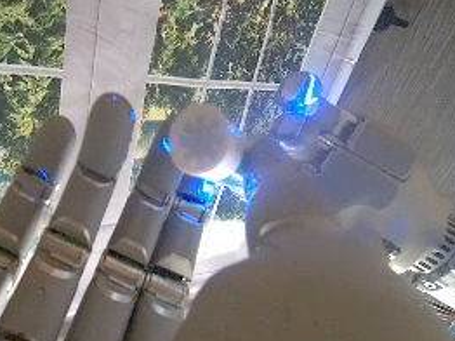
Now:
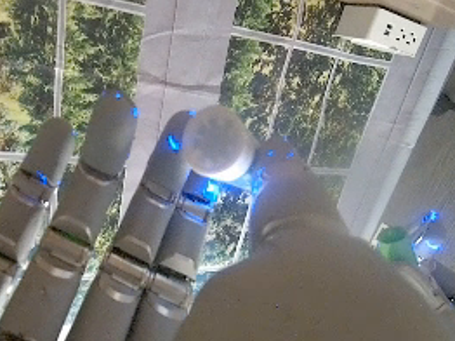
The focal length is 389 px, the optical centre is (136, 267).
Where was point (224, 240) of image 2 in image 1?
hidden
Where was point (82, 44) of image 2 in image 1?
out of view
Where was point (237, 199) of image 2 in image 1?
hidden
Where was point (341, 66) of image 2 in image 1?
out of view
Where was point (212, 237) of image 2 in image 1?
hidden
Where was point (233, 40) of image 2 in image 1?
out of view
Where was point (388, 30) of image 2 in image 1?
out of view
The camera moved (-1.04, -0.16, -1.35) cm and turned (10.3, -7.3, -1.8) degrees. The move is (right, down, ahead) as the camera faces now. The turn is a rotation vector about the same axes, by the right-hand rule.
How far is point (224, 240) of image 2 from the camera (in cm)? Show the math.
Match in image 1: hidden, so can't triangulate
Depth ~ 78.2 cm
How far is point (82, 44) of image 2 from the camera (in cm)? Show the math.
Match in image 1: out of view, so can't triangulate
Depth ~ 52.4 cm
